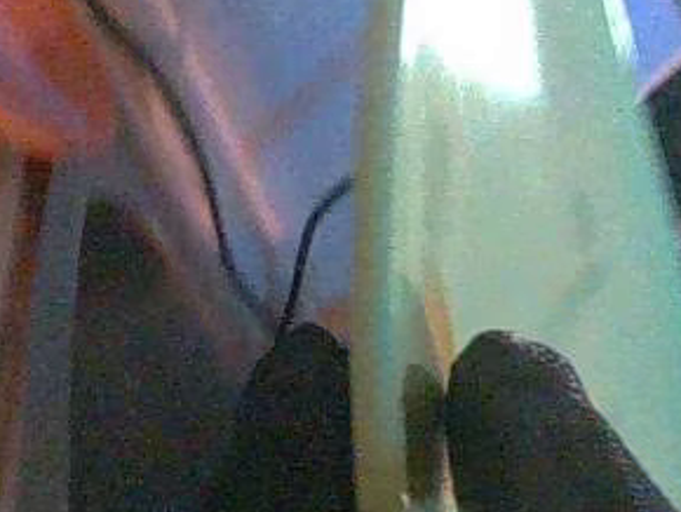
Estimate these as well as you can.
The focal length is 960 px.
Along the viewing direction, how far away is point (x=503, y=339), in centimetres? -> Roughly 8.7 centimetres
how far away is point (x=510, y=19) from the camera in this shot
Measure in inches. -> Roughly 6.0 inches
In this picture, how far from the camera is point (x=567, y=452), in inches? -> Roughly 2.8 inches
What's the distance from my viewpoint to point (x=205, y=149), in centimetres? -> Roughly 52.0 centimetres
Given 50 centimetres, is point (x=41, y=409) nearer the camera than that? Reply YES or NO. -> YES
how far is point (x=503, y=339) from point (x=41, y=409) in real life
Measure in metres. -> Roughly 0.151 metres
